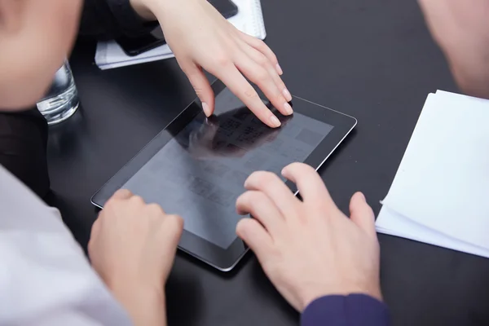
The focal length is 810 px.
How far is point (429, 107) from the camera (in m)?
0.86
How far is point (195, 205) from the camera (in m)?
0.80
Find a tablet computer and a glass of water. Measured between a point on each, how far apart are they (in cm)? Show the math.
Tablet computer: pixel (223, 166), depth ≈ 82.8 cm
Glass of water: pixel (60, 97), depth ≈ 90.0 cm
Difference across the image ≈ 19.8 cm
Depth difference = 90.0 − 82.8 = 7.2 cm
Straight-line distance = √(difference across the image² + depth difference²) = √(19.8² + 7.2²) = 21.1 cm
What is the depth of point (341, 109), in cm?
87.9
